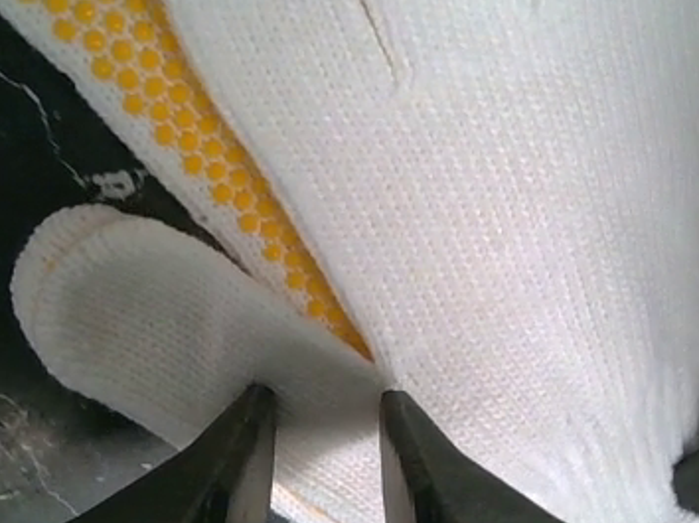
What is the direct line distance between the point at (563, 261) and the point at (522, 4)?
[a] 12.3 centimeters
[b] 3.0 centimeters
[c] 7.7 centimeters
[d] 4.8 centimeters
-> d
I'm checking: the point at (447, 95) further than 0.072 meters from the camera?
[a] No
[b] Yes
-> b
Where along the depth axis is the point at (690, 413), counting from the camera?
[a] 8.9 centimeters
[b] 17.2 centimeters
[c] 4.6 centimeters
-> b
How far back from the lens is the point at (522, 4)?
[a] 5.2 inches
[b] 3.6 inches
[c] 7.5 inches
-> a
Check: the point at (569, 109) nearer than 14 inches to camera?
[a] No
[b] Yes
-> b
